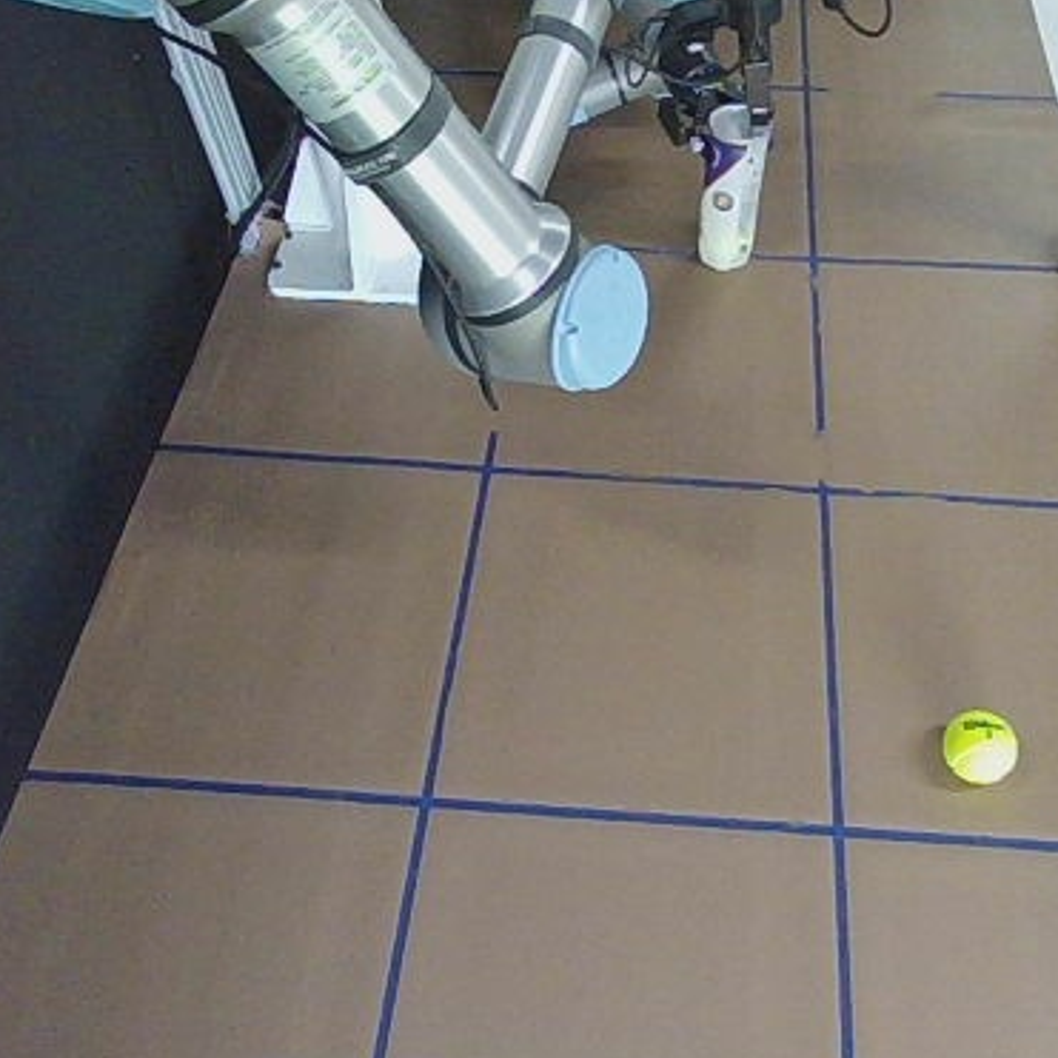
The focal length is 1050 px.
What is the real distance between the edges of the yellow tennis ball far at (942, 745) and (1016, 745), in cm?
6.9
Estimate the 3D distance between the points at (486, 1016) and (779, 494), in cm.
63.3
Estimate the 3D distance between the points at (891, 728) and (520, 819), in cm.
38.1
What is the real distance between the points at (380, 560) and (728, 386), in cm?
48.0
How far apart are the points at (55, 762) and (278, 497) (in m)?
0.36
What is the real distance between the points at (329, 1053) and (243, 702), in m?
0.35
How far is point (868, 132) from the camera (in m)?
1.63
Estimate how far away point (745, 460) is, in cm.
126.2
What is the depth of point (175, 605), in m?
1.15
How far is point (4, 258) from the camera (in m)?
1.06
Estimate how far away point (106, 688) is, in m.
1.09
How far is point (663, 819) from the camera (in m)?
1.01
